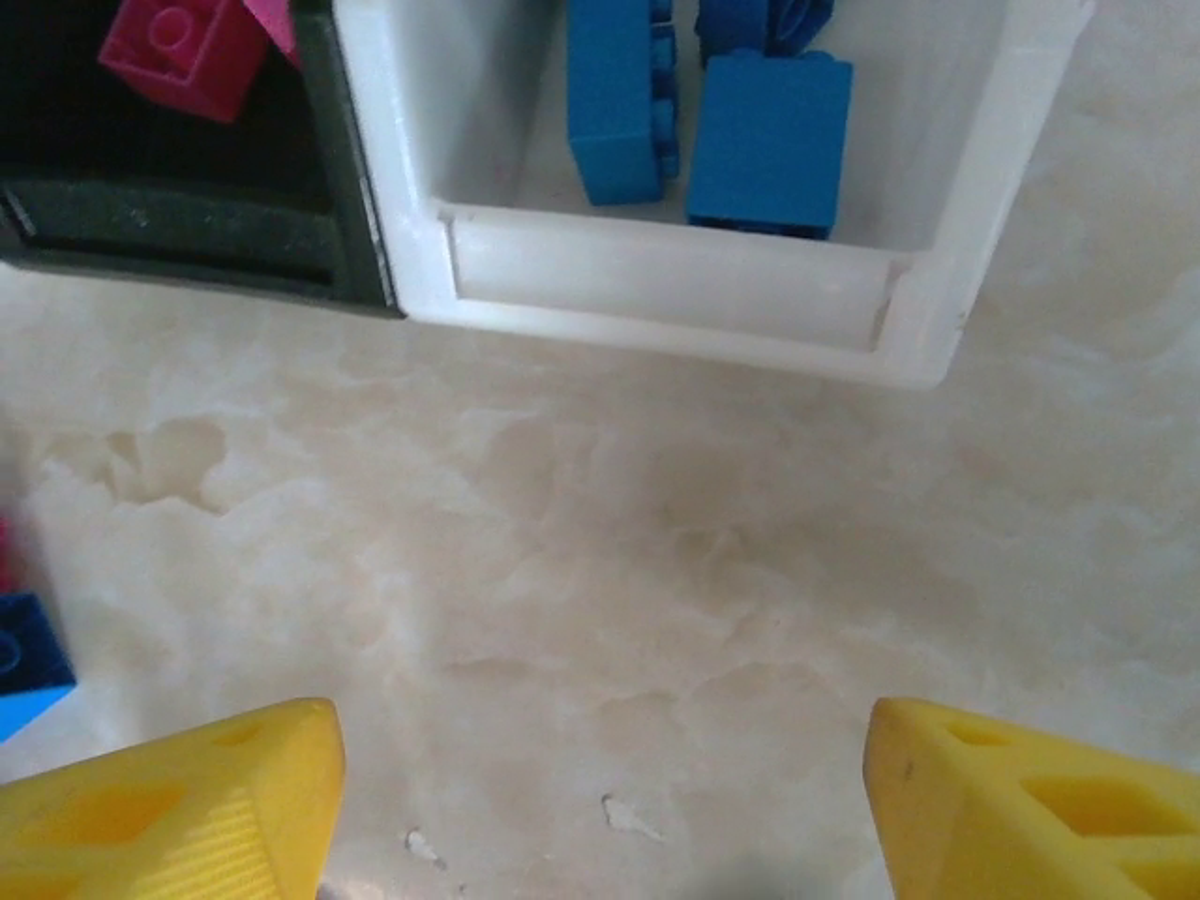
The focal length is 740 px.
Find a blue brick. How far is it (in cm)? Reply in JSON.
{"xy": [773, 113], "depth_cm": 15.9}
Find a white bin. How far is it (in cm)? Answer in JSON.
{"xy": [497, 244], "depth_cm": 15.6}
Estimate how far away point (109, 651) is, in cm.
20.7
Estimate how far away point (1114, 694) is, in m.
0.161
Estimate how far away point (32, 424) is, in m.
0.223
